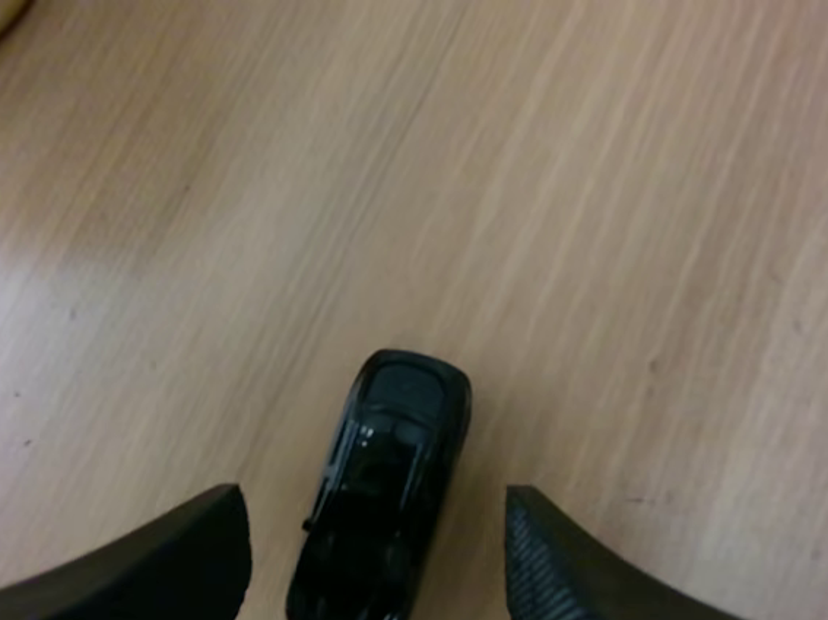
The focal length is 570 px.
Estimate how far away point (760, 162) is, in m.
0.146
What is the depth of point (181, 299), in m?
0.154
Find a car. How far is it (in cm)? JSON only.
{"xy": [402, 429], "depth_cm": 12.3}
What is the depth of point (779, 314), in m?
0.139
